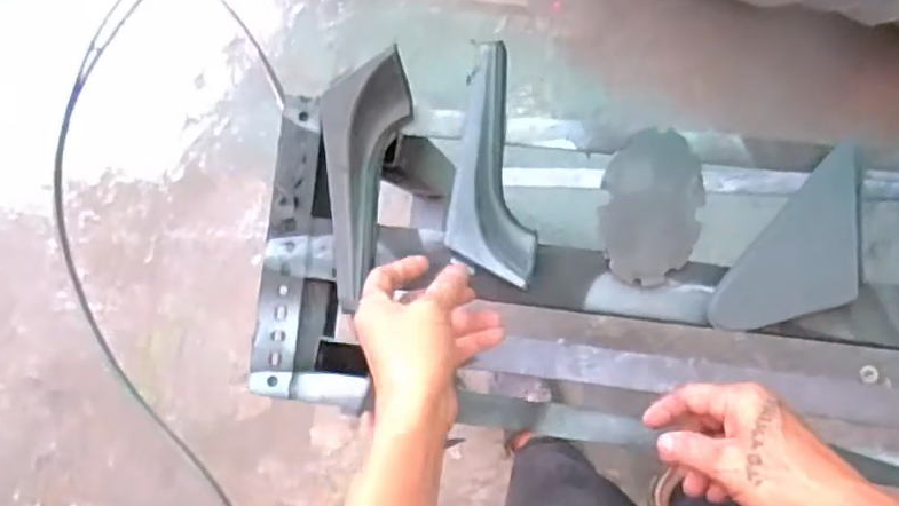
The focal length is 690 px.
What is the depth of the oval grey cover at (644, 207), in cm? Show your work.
Edge pixels: (666, 130), (644, 287)
Actual size ≈ 12.9 cm
Apparent size = √((666 − 644)² + (287 − 130)²) = 159 px
Depth = focal length × actual size ÷ apparent size = 690 × 12.9 ÷ 159 = 56.0 cm
